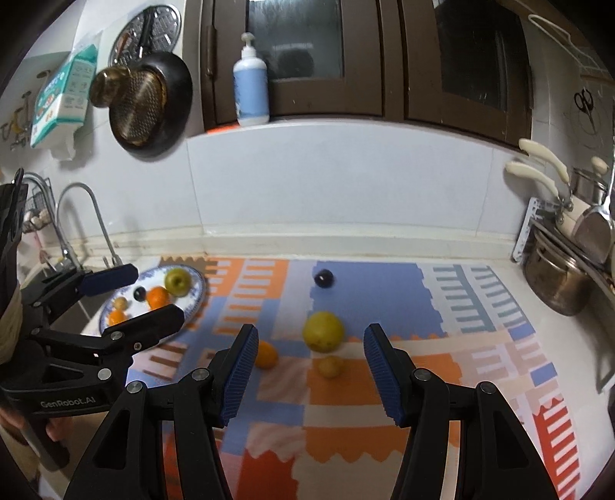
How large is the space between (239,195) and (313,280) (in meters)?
0.212

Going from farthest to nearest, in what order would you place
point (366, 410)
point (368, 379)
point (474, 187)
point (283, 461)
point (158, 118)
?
point (474, 187) → point (158, 118) → point (368, 379) → point (366, 410) → point (283, 461)

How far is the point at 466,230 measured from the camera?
0.422 meters

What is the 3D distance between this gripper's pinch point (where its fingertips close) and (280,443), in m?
0.148

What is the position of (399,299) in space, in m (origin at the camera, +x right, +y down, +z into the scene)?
(0.137, 0.054, 0.348)

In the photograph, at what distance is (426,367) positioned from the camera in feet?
0.799

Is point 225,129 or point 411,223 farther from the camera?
point 411,223

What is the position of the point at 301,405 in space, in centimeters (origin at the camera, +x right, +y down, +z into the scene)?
(-1.0, 14.7, 21.6)

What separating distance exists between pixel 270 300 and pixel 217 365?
272 mm

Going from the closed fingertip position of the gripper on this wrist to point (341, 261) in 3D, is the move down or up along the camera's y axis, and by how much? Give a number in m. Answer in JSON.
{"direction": "up", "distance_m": 0.042}

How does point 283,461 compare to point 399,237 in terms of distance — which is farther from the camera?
point 399,237

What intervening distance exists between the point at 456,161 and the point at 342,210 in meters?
0.243

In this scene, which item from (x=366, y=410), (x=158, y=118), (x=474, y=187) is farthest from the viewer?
(x=474, y=187)

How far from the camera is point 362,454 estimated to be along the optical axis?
166mm

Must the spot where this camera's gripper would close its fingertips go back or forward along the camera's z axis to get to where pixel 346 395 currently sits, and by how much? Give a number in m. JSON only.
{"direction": "forward", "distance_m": 0.095}

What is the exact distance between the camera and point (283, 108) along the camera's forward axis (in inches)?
15.10

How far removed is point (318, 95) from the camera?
14.39 inches

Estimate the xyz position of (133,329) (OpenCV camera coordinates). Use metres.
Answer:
(-0.096, 0.035, 0.098)

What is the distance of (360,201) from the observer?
41.4cm

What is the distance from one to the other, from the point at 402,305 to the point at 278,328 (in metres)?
0.184

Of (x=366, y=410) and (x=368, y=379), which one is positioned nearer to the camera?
(x=366, y=410)

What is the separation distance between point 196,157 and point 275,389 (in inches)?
16.23

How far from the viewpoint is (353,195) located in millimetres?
410

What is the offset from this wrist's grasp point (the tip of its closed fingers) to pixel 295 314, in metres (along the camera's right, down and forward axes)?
(-0.024, 0.035, 0.202)

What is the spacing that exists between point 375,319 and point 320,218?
217 millimetres

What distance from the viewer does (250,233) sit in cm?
45.9

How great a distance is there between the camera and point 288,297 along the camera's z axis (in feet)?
1.183
